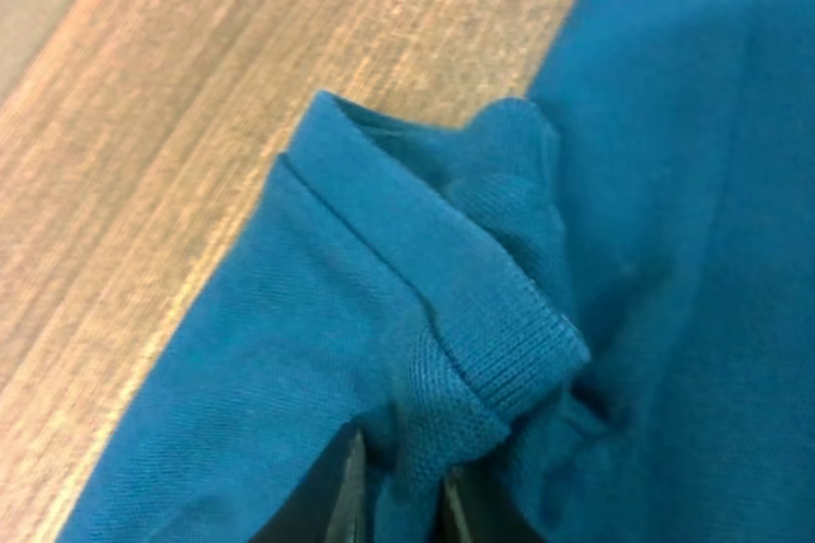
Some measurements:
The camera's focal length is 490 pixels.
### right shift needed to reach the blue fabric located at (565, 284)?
yes

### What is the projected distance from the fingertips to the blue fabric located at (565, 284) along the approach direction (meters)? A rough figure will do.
0.02

